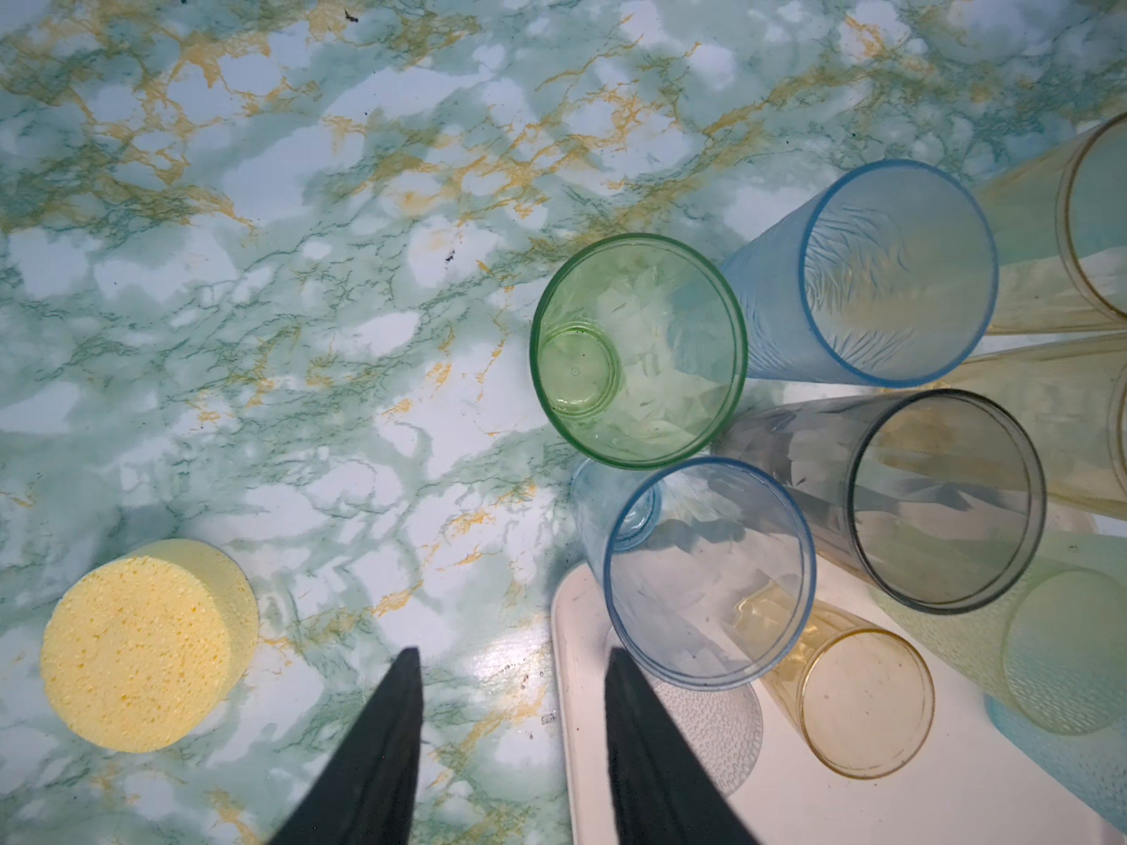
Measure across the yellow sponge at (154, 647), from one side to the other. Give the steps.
Real span ≈ 9.8 cm
Edge pixels: (84, 577), (213, 706)
Span in pixels = √((213 − 84)² + (706 − 577)²) = 182 px
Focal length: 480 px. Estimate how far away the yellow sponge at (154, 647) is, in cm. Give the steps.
Depth = focal length × real span ÷ span in pixels = 480 × 9.8 ÷ 182 = 25.8 cm
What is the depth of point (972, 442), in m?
0.20
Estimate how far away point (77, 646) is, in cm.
26.6
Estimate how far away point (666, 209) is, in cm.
32.3
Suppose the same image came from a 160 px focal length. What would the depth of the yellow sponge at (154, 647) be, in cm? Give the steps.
Depth = focal length × real span ÷ span in pixels = 160 × 9.8 ÷ 182 = 8.6 cm
